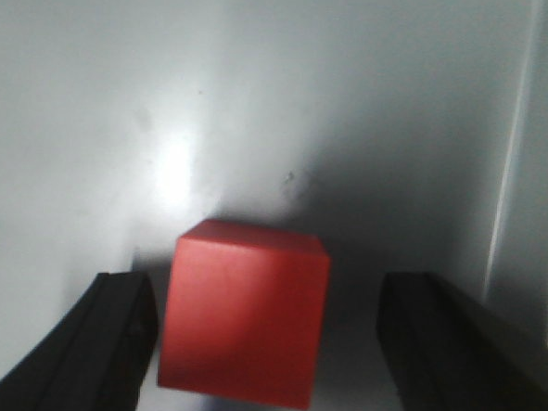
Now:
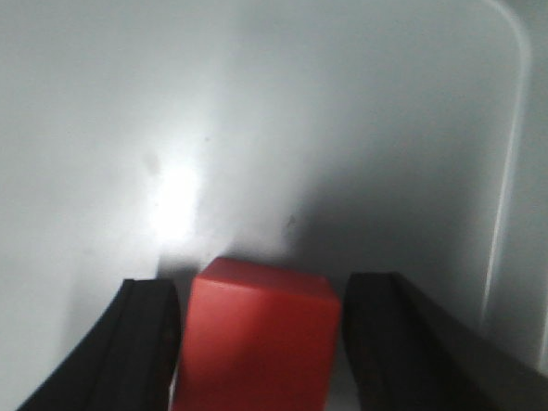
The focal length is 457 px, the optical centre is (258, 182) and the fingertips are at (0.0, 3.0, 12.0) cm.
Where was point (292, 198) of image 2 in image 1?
[291, 153]
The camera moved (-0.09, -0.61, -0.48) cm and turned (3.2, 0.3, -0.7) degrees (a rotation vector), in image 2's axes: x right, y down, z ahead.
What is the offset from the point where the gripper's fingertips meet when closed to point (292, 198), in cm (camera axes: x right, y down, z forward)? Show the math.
Match in image 1: (291, 153)
Lens distortion: small
Without the rotation = (291, 153) rotated by (-3.2, -0.3, 0.7) degrees = (289, 179)
Shift in y = 179 - 198 = -19 px
Pixels from centre = 179 - 182 = -3 px
Depth = (focal length * move down - pixels from centre * move ahead) / shift = (457 * (-0.61) - (-3) * (-0.48)) / (-19) = (-278.77 - 1.44) / (-19) = -280.21 / (-19) = 14.7 cm
Right of the camera = (x - centre x) * depth / focal length = (292 - 258) * 14.7 / 457 = 1.1 cm
Down from the camera = (y - centre y) * depth / focal length = (198 - 182) * 14.7 / 457 = 0.5 cm
From the fingertips = (right, down, depth) - fingertips = (1.1, 0.5, 14.7) - (0.0, 3.0, 12.0) = (1.1, -2.5, 2.7) cm
Would the fingertips close on that exact spot? no
